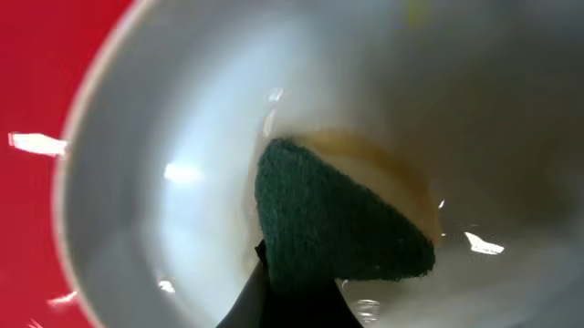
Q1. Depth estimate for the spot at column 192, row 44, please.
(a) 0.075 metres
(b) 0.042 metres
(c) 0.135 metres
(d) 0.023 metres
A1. (a)

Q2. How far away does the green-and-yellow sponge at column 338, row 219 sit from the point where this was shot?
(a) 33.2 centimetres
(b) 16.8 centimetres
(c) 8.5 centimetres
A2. (c)

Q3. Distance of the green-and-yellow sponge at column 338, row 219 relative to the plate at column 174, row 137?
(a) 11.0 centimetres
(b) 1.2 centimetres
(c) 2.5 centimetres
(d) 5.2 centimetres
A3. (d)

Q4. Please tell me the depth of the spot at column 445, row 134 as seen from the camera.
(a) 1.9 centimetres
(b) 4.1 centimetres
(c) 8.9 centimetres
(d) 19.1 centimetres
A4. (c)

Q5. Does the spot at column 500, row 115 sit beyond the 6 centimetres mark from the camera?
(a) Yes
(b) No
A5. (a)

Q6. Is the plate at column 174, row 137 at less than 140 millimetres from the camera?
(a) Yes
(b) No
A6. (a)

